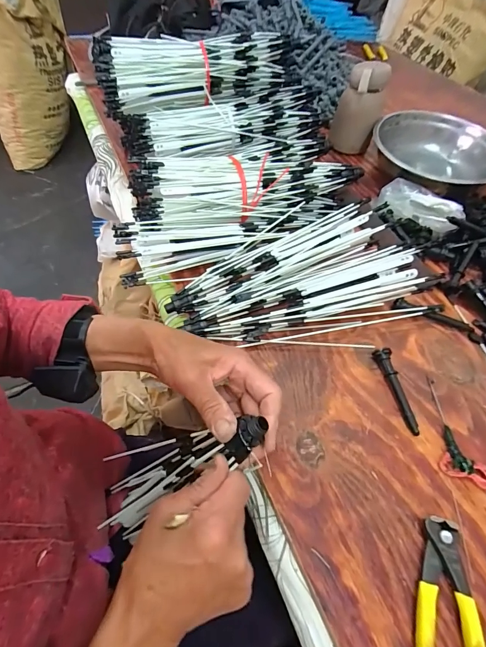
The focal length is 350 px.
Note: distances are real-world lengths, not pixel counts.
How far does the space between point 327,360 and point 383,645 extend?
0.243 meters

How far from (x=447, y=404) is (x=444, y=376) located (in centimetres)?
3.4

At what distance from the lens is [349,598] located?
314 millimetres

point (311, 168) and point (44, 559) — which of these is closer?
point (44, 559)

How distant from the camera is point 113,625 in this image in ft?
0.783

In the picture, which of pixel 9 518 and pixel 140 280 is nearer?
pixel 9 518

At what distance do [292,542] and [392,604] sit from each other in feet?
0.280

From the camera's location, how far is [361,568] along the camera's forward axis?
0.326 meters

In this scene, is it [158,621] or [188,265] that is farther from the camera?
[188,265]

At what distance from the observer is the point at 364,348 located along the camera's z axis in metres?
0.442

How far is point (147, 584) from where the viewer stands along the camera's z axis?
0.789 ft

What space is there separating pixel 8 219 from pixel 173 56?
1667 mm

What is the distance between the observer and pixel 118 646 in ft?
0.768

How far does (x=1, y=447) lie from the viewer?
0.233 m

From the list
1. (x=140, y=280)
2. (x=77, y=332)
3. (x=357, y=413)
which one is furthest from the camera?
(x=140, y=280)

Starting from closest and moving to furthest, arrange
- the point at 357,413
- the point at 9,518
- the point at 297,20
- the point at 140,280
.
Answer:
the point at 9,518, the point at 357,413, the point at 140,280, the point at 297,20

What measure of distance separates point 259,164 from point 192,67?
20.4 cm

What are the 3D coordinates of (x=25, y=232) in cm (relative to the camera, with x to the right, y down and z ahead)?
(-113.8, -48.8, 168.1)

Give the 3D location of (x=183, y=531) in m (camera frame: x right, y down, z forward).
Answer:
(-0.044, 0.140, 0.252)

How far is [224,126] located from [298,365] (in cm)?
41.5

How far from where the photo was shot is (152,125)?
531 millimetres

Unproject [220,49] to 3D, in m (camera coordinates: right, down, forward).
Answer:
(-0.041, -0.445, 0.530)

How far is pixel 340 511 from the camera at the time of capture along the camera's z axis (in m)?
0.345
